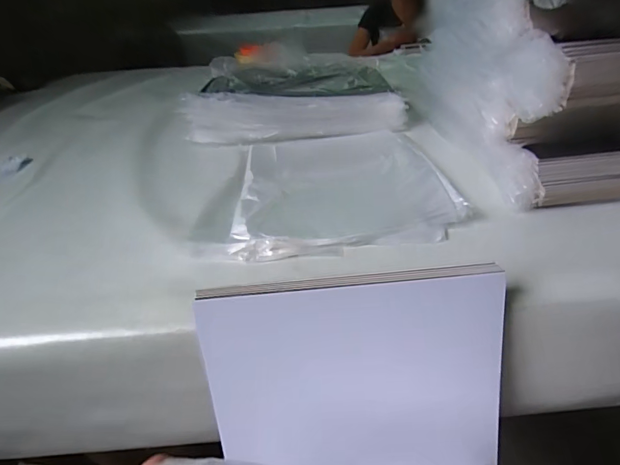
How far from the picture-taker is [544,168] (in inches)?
18.27

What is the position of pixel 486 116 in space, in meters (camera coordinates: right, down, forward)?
(0.218, -0.142, 0.459)

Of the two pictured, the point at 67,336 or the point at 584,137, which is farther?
the point at 584,137

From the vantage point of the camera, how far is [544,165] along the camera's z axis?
464 mm

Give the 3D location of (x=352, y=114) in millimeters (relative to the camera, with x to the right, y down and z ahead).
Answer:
(79, -211, 691)

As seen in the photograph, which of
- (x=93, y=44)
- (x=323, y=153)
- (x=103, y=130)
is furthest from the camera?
(x=93, y=44)

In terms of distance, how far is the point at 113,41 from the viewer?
1.983 meters

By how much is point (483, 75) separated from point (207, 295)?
40.9 centimetres

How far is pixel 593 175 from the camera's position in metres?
0.445

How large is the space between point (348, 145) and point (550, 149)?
1.015 feet

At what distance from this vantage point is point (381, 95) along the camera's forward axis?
687 mm

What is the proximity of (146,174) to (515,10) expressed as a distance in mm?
540

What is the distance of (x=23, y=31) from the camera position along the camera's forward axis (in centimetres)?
157.1

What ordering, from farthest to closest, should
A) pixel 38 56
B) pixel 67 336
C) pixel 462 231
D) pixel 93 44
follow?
pixel 93 44
pixel 38 56
pixel 462 231
pixel 67 336

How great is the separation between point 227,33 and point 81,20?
24.97 inches

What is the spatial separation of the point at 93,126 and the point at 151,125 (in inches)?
5.14

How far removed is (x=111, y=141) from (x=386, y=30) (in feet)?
4.314

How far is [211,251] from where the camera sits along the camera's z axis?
0.424m

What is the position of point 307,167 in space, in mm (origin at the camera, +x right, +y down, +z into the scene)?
(-2, -99, 592)

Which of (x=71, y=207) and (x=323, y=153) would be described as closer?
(x=71, y=207)

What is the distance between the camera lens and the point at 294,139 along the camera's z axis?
2.301ft

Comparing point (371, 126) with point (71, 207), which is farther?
point (371, 126)

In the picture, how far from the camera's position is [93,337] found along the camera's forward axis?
0.347 metres
